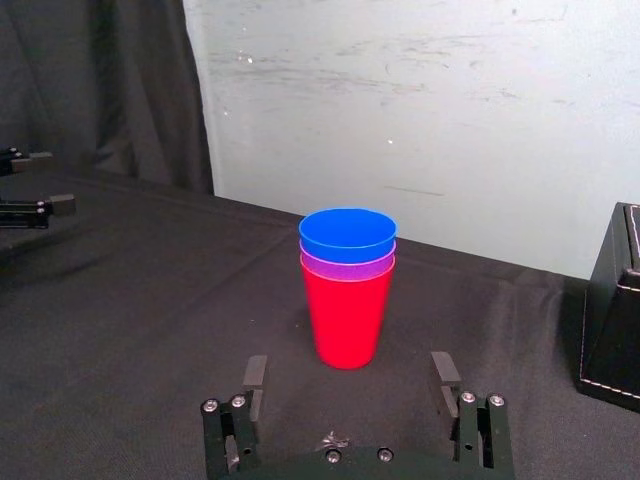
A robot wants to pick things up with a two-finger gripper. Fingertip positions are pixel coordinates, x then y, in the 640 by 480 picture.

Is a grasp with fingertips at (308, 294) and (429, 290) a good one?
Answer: No

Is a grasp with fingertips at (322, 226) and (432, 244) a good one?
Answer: No

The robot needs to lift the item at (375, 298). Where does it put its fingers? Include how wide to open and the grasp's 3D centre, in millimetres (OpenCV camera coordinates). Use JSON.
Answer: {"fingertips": [[284, 264], [409, 267]], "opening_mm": 83, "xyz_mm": [15, 13, 265]}

